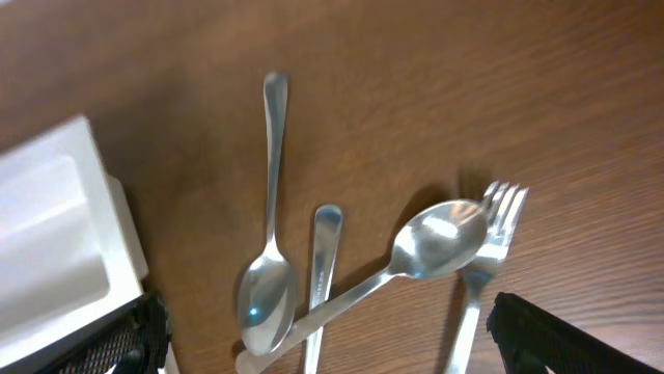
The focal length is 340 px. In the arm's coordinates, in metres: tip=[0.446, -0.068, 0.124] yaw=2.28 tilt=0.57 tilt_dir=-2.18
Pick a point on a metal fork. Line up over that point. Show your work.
Metal fork: pixel (503, 201)
Spot straight below the gripper: (361, 263)
Gap right in the image ≈ 0.090 m
Gap up in the image ≈ 0.041 m
Image right, in the arm's axes = (cos(yaw), sin(yaw)) = (cos(2.28), sin(2.28)) = (-0.651, 0.759)
Image up, in the arm's axes = (-sin(yaw), cos(yaw)) = (-0.759, -0.651)
Move = gap right * image right + gap up * image up = 0.090 * (-0.651, 0.759) + 0.041 * (-0.759, -0.651) = (-0.090, 0.042) m
New position = tip + move = (0.446, -0.068) + (-0.090, 0.042) = (0.356, -0.026) m
Distance to move = sqrt((-0.090)^2 + 0.042^2) = 0.099 m
Lined up before moving (within 0.02 m)? 0.099 >= 0.02, so no
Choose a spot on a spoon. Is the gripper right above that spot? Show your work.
Spoon: pixel (268, 286)
Spot straight below the gripper: (361, 263)
Gap right in the image ≈ -0.063 m
Gap up in the image ≈ -0.016 m
Image right, in the arm's axes = (cos(yaw), sin(yaw)) = (cos(2.28), sin(2.28)) = (-0.651, 0.759)
Image up, in the arm's axes = (-sin(yaw), cos(yaw)) = (-0.759, -0.651)
Move = gap right * image right + gap up * image up = -0.063 * (-0.651, 0.759) + (-0.016) * (-0.759, -0.651) = (0.053, -0.037) m
New position = tip + move = (0.446, -0.068) + (0.053, -0.037) = (0.499, -0.105) m
Distance to move = sqrt(0.053^2 + (-0.037)^2) = 0.065 m
Lined up (within 0.02 m)? 0.065 >= 0.02, so no
